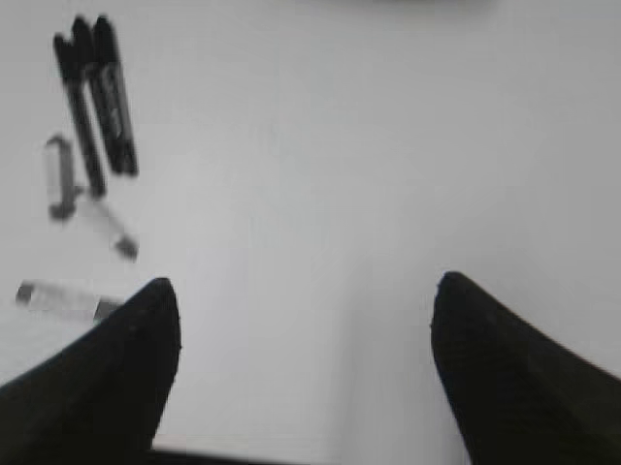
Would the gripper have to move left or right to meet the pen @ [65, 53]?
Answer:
left
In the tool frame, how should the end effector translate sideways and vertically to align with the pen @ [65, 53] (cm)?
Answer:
left: 16.9 centimetres, up: 3.6 centimetres
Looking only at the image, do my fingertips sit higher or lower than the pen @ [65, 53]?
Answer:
lower
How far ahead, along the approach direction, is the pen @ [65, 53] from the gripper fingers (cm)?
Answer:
~26.7 centimetres
